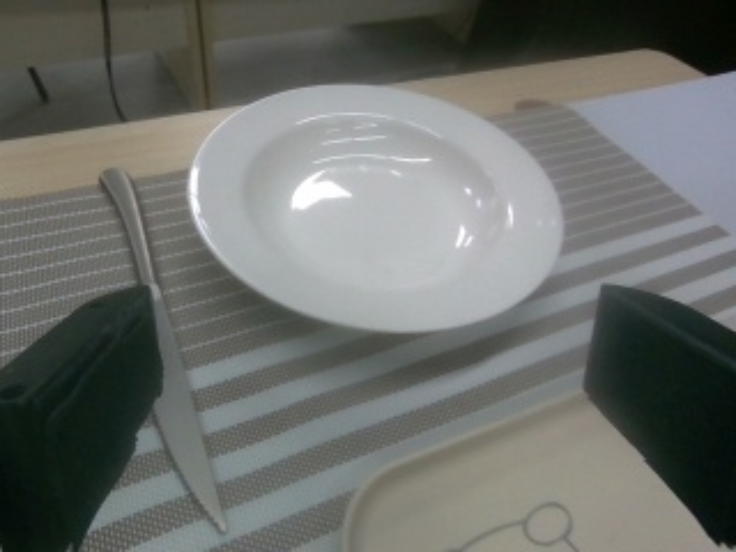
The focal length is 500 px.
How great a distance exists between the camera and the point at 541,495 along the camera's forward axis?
21.2cm

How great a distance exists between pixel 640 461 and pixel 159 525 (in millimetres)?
204

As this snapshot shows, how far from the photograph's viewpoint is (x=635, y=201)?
36.5 centimetres

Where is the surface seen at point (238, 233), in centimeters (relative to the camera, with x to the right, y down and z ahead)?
(-6.6, -2.2, 24.8)

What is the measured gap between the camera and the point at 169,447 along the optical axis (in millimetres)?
197

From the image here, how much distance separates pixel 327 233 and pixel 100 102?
1.52 m

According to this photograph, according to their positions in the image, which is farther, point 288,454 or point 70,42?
point 70,42

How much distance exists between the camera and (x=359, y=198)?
1.032ft

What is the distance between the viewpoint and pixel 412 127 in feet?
1.11

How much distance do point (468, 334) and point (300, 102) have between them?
7.38 inches

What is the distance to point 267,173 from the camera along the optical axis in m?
0.30

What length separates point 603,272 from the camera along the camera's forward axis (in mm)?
310

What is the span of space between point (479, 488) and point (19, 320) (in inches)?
8.81

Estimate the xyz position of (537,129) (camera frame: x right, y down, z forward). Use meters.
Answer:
(0.133, -0.116, 0.408)

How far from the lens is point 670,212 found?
0.36 m

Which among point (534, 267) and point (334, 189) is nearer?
point (534, 267)

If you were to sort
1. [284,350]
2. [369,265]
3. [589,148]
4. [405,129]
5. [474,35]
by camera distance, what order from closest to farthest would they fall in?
[284,350], [369,265], [405,129], [589,148], [474,35]

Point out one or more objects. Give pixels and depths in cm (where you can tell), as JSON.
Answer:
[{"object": "knife", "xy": [169, 353]}, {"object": "plate", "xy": [378, 208], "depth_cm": 31.1}]
